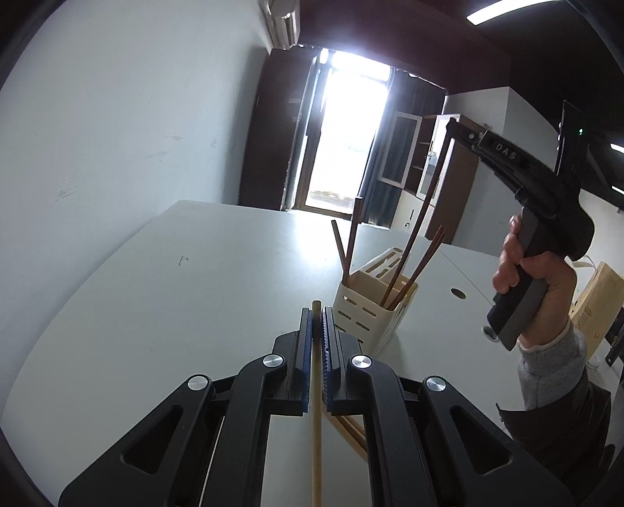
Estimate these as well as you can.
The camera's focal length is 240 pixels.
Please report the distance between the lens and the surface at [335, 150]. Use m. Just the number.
3.157

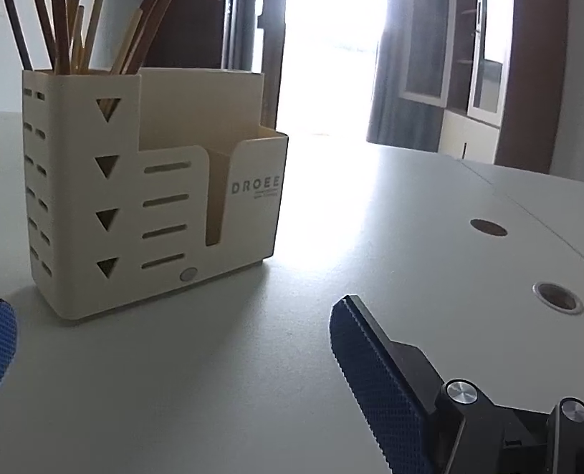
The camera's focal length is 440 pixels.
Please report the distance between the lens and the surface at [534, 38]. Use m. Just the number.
2.028

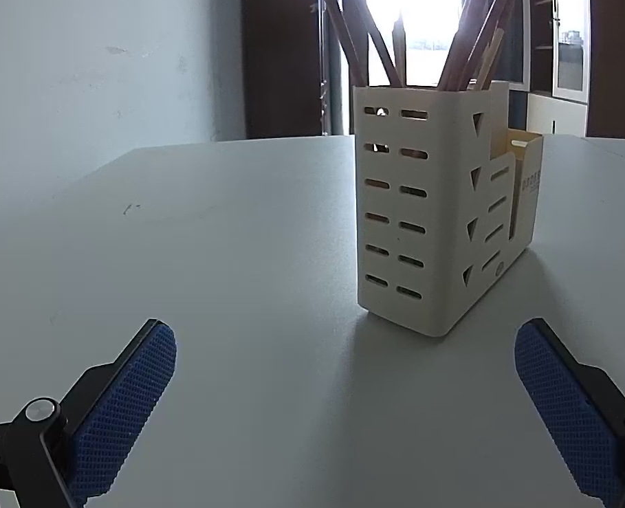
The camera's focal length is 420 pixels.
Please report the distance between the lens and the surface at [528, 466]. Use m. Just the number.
0.191

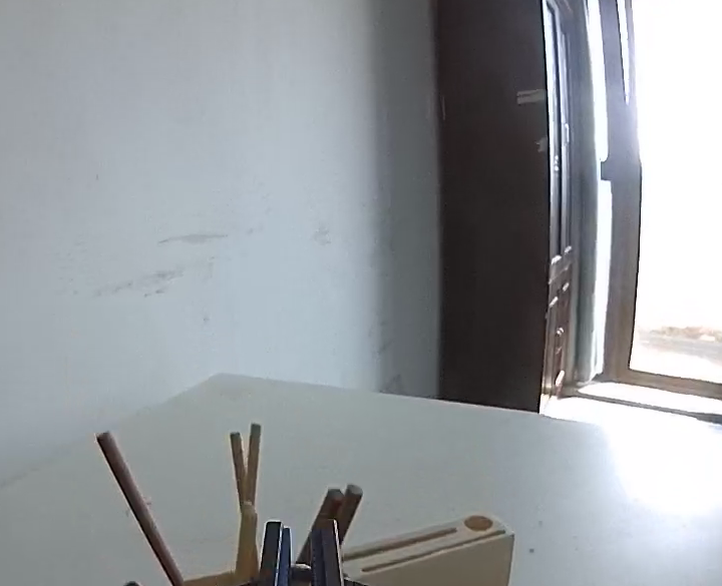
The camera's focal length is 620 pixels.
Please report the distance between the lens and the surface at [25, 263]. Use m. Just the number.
0.875

